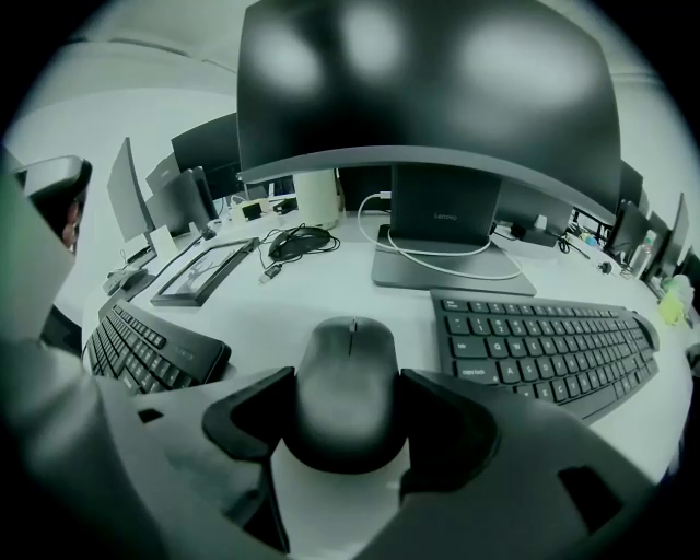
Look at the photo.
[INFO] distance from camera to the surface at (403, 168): 20 cm
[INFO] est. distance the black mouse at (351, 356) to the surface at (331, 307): 8 cm
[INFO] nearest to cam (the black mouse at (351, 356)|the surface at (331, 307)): the black mouse at (351, 356)
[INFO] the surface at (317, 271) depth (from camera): 22 cm
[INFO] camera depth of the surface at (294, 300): 18 cm
